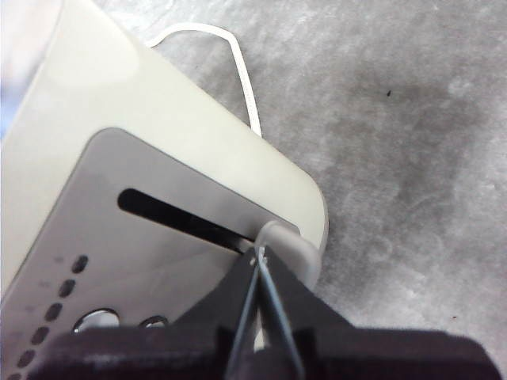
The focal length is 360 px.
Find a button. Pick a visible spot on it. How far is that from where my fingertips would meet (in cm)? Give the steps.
Where the fingertips would meet: at (262, 274), depth ≈ 12.3 cm
Button: at (287, 247), depth ≈ 13.8 cm
Forward = object depth - fingertip depth = 13.8 - 12.3 = 1.5 cm
Right of the fingertips ≈ 1.0 cm
Down from the fingertips ≈ -0.7 cm
Distance = sqrt(forward^2 + right^2 + down^2) = sqrt(1.5^2 + 1.0^2 + (-0.7)^2) = 1.9 cm
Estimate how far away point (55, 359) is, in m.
0.053
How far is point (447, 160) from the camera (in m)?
0.184
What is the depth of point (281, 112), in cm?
26.5
